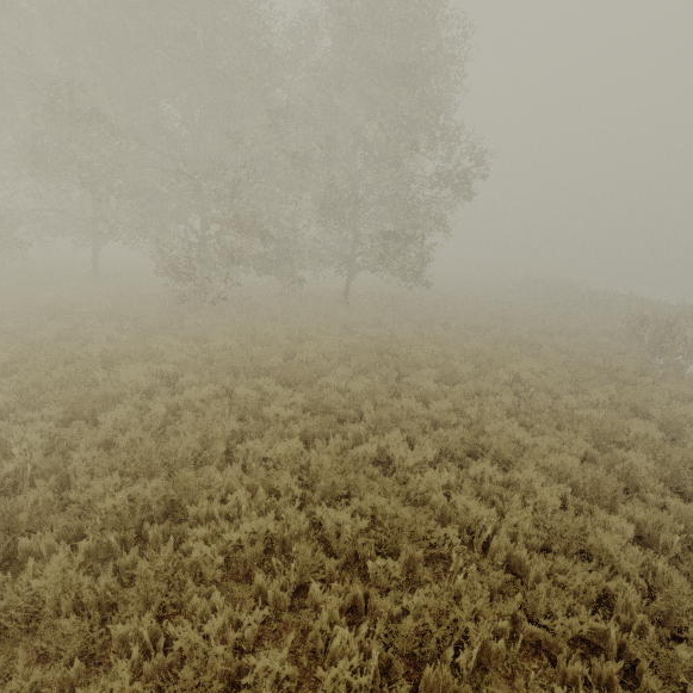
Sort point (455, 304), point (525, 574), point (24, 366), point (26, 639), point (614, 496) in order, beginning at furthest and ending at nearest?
point (455, 304), point (24, 366), point (614, 496), point (525, 574), point (26, 639)

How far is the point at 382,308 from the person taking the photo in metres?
19.7

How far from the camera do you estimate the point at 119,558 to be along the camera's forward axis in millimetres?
4131

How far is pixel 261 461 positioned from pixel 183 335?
663 cm

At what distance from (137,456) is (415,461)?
4233 millimetres

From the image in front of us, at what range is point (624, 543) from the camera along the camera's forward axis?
493 cm

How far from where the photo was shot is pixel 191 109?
1669 centimetres

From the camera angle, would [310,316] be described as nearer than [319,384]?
No

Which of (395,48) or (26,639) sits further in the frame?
(395,48)

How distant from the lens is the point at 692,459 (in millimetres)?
6935

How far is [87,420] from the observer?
7.44m

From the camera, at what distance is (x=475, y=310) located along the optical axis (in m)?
22.6

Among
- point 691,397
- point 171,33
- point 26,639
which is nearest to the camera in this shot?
point 26,639

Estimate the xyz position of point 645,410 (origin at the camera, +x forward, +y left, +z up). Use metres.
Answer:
(9.62, -7.63, -1.65)

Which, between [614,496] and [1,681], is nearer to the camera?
[1,681]

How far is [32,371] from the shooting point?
8370mm

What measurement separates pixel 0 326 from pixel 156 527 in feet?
34.5

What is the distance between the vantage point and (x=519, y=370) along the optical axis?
11.6 metres

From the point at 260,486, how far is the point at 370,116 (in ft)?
51.0

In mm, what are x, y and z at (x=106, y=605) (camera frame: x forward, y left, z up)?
(3881, 2452, -2655)

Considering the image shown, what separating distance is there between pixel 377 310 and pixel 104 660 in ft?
55.1

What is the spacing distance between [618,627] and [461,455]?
10.2ft
